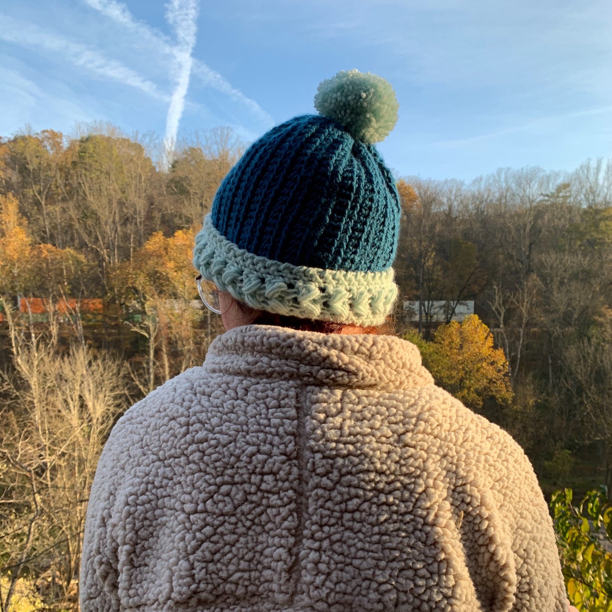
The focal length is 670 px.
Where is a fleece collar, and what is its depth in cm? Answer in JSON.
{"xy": [317, 358], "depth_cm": 63.0}
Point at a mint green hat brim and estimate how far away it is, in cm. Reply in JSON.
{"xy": [292, 283], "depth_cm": 69.2}
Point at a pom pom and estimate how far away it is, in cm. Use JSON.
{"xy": [359, 104], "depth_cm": 76.1}
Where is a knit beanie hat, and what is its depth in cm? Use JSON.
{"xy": [313, 211], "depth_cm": 69.3}
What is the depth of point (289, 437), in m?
0.618
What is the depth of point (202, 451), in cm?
61.8
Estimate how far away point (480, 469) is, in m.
0.647
